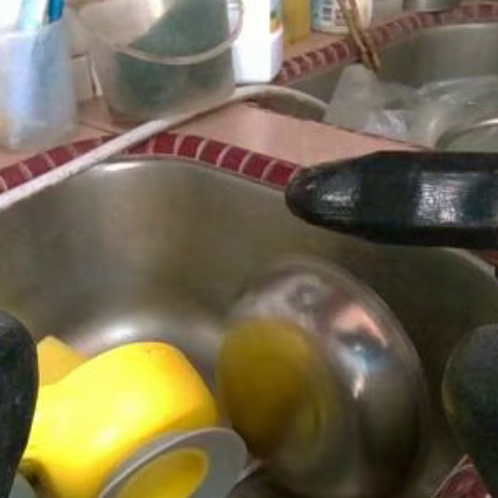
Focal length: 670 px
Query: Hey, how wide's the shiny steel bowl, in inches?
Result: 4.6 inches
Query: So how far away from us is the shiny steel bowl in this picture, in inches?
Result: 12.3 inches
